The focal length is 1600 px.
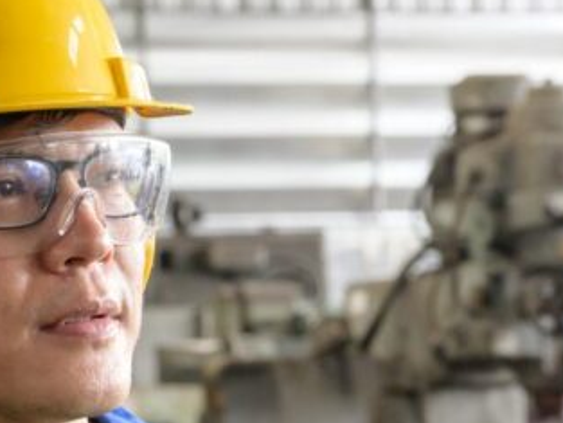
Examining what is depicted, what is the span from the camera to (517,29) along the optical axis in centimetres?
1187

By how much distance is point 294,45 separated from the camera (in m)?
11.4

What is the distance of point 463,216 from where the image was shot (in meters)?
5.82

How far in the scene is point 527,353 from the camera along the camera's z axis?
5.75m

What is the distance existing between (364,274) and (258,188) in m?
0.96

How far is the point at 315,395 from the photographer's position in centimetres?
683

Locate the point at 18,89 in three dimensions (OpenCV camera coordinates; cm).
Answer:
(-23, -11, 141)

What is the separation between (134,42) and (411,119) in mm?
2064

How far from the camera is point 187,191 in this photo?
1100 centimetres

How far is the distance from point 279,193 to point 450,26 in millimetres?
1742

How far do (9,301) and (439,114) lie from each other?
1045 cm

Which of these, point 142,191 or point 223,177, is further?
point 223,177

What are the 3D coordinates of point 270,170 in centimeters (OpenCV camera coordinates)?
(-8, -29, 1134)

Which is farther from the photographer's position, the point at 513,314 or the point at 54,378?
the point at 513,314

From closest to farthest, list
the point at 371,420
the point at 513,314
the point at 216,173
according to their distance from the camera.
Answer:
the point at 513,314 < the point at 371,420 < the point at 216,173

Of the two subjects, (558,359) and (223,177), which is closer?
(558,359)

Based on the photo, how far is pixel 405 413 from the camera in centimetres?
638

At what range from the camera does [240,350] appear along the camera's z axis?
6815 mm

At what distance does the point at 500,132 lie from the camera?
5.97 meters

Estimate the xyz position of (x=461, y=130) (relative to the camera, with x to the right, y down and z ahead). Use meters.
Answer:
(0.66, -0.30, 6.10)

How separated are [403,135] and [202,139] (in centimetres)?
149

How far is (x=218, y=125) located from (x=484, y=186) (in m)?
5.49

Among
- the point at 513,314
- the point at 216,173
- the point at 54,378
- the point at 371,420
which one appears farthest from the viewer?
the point at 216,173
